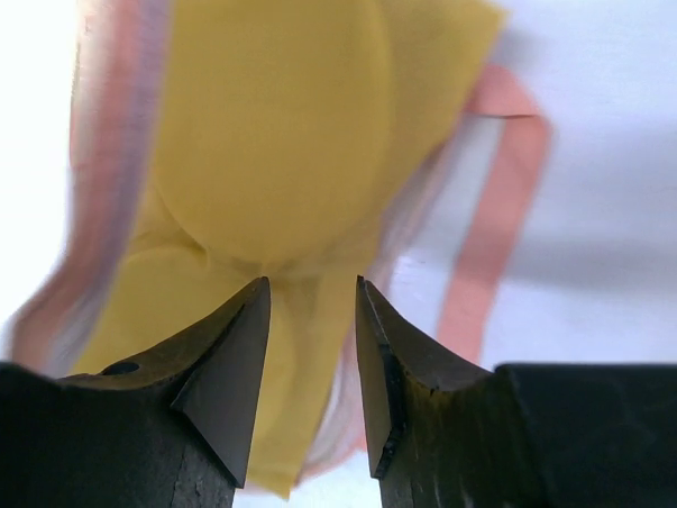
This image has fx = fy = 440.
- Say how far the tool tip is from the yellow fabric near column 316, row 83. Reply in plain English.
- approx 0.092 metres
